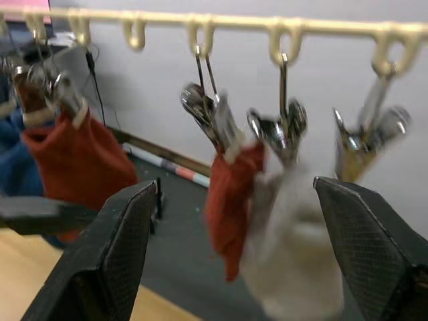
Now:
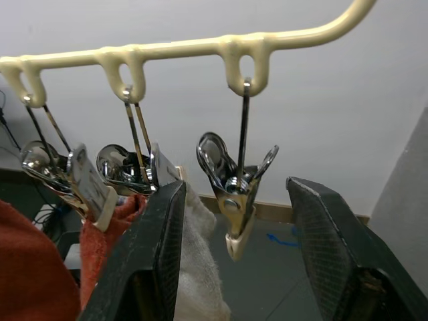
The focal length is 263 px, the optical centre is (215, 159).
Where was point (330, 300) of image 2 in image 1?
on the gripper
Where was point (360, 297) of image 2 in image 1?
on the gripper
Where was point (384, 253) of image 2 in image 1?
on the gripper
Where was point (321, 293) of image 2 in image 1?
on the gripper
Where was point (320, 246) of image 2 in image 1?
on the gripper
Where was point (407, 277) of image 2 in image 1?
on the gripper
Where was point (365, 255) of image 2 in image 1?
on the gripper
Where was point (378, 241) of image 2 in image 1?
on the gripper
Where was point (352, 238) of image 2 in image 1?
on the gripper
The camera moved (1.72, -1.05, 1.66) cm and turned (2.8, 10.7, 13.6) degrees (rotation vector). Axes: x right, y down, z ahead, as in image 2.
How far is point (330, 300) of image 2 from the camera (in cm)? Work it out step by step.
In image 1: it moves with the camera, so can't triangulate
Depth by eye ≈ 6.8 cm
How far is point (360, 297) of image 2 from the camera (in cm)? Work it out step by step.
In image 1: it moves with the camera, so can't triangulate
Depth by eye ≈ 6.3 cm
